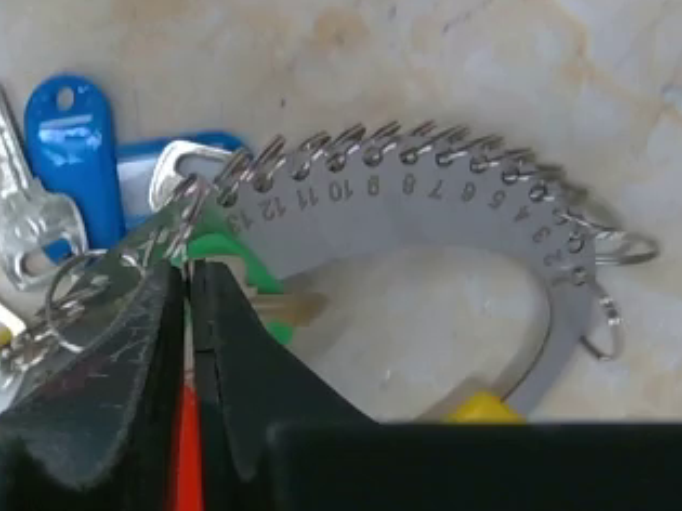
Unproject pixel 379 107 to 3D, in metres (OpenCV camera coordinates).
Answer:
(0.009, -0.037, 0.212)

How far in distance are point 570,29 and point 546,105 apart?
20 mm

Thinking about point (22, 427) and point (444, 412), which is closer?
point (22, 427)

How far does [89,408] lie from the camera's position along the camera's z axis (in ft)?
0.27

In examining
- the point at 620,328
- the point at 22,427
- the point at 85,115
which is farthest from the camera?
the point at 620,328

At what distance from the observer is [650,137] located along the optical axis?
22.0 centimetres

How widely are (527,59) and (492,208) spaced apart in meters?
0.04

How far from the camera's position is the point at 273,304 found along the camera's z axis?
0.20 metres

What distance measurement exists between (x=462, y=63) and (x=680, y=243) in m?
0.07

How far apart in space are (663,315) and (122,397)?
168mm

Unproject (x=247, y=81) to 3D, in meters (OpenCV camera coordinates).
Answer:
(-0.023, -0.043, 0.208)

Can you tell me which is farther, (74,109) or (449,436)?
(74,109)

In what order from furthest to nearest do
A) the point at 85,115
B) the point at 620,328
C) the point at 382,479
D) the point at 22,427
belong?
the point at 620,328
the point at 85,115
the point at 22,427
the point at 382,479

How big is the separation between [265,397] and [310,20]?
0.467 feet

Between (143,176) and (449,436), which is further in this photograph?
(143,176)

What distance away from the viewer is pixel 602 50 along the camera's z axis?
21.8 centimetres

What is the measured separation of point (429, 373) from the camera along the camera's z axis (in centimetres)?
21.5

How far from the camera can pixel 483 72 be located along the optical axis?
0.21 meters

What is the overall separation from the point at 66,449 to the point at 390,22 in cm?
16.5

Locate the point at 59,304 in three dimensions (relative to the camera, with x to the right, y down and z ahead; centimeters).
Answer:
(-6.6, 1.2, 19.5)

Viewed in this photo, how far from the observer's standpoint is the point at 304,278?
21.0 centimetres

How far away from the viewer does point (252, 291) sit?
0.19m

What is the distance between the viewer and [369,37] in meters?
0.21
